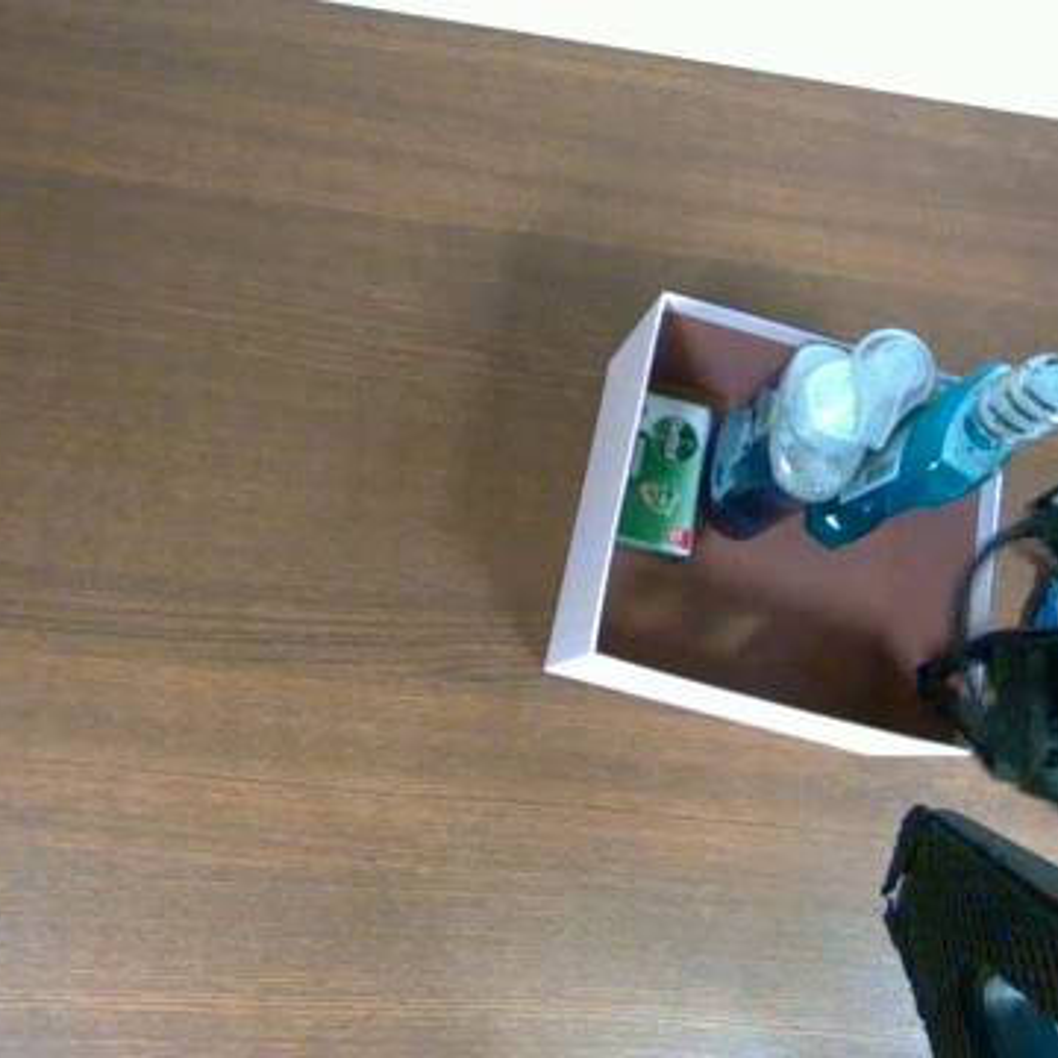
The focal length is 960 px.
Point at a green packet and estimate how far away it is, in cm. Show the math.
Location: (671, 430)
Edge pixels: (652, 550), (682, 400)
Size in the image = √((682 − 652)² + (550 − 400)²) = 153 px
Physical size ≈ 8.9 cm
Distance from the camera = focal length × physical size / size in the image = 960 × 8.9 / 153 = 55.8 cm
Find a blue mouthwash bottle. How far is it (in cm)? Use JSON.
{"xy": [997, 409], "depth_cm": 41.4}
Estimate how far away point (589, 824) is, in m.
0.509
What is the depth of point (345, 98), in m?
0.593
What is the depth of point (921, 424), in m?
0.452
